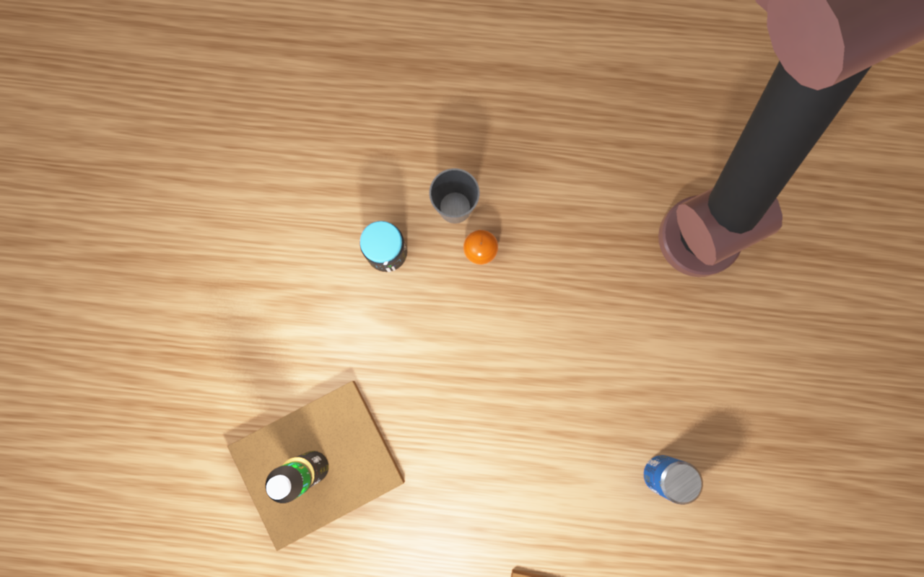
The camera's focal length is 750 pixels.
[request] Estimate the distance between the camera and the jar located at column 383, row 246.
[a] 81 centimetres
[b] 123 centimetres
[reply] [b] 123 centimetres
[request] Tell me how far into the scene the cup located at column 454, row 195 sits, measured from the camera.
[a] 37 centimetres
[b] 135 centimetres
[c] 71 centimetres
[d] 19 centimetres
[reply] [b] 135 centimetres
[request] What is the distance between the can located at column 673, row 479 and the cup located at column 454, row 195, measured point to point?
[a] 31 centimetres
[b] 61 centimetres
[reply] [b] 61 centimetres
[request] Give the 3D distance separating point column 163, row 461 and the jar located at column 383, row 246.
[a] 53 centimetres
[b] 95 centimetres
[c] 167 centimetres
[d] 296 centimetres
[reply] [a] 53 centimetres
